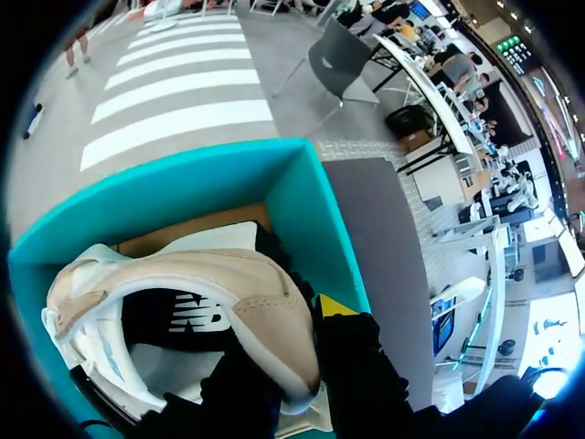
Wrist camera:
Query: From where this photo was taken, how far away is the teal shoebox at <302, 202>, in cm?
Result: The camera is 15.7 cm from the teal shoebox at <302, 202>.
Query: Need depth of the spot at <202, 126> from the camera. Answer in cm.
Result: 98.3 cm, roughly.
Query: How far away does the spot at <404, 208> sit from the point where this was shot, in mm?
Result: Approximately 389 mm.
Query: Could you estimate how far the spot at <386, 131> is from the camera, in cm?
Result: About 175.6 cm from the camera.
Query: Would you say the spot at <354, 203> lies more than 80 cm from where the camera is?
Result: No.
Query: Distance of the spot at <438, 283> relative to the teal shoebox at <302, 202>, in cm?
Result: Roughly 217.5 cm.
